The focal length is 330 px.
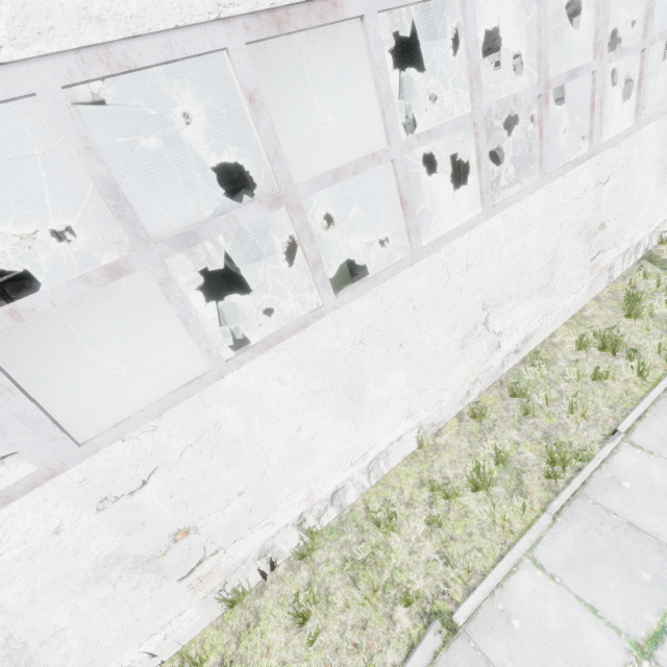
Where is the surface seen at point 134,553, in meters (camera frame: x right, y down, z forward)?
(-1.91, 2.12, 3.21)

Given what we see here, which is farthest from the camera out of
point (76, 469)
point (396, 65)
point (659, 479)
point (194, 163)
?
point (396, 65)

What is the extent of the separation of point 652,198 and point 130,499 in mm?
10103

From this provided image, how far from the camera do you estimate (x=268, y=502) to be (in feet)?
12.7

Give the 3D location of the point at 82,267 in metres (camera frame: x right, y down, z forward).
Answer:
(-9.86, -2.60, 13.12)

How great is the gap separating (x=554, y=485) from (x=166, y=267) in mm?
4830

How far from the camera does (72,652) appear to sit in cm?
317

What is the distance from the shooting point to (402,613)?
3445 mm

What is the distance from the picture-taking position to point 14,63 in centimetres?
198

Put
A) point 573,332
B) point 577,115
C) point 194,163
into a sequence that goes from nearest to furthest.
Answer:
point 573,332, point 577,115, point 194,163

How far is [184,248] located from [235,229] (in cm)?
773

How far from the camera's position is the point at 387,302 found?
3.95 metres

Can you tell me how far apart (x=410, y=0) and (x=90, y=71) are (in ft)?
9.31

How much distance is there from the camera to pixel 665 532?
332cm

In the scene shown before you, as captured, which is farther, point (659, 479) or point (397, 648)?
point (659, 479)

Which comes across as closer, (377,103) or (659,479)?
(377,103)

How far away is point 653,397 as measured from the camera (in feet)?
14.4

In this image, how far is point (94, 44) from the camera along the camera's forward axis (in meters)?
2.11

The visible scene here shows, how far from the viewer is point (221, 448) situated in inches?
133

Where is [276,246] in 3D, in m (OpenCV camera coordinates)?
(-1.58, -2.42, 9.27)

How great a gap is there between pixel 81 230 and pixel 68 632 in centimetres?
1847

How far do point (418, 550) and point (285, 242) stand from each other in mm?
8307

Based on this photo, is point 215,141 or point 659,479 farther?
point 215,141
